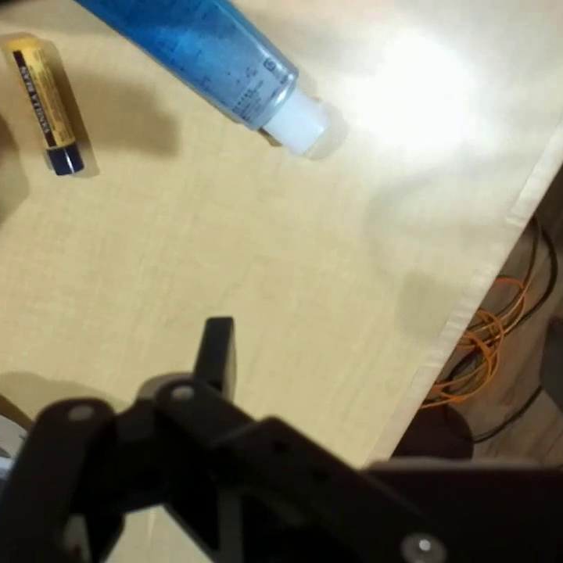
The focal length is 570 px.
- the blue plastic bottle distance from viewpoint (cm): 28.1
